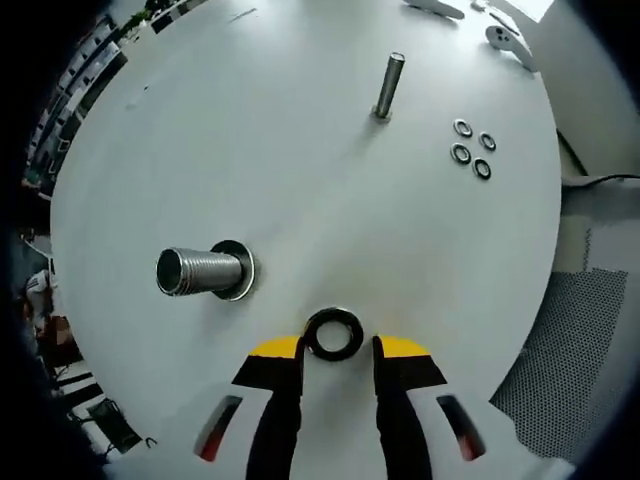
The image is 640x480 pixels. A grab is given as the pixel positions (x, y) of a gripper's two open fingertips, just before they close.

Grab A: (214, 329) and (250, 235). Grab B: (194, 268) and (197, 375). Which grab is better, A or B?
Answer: A

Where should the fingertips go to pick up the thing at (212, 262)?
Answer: [[209, 332], [220, 210]]

